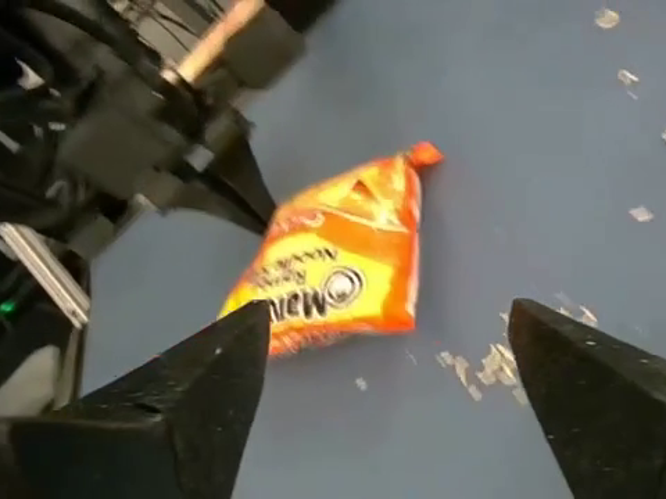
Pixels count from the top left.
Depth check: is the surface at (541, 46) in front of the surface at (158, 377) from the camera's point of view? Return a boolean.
False
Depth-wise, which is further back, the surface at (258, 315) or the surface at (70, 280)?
The surface at (70, 280).
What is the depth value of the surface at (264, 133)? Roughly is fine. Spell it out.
Thirty-nine centimetres.
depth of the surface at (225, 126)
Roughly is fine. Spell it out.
Twenty-six centimetres.
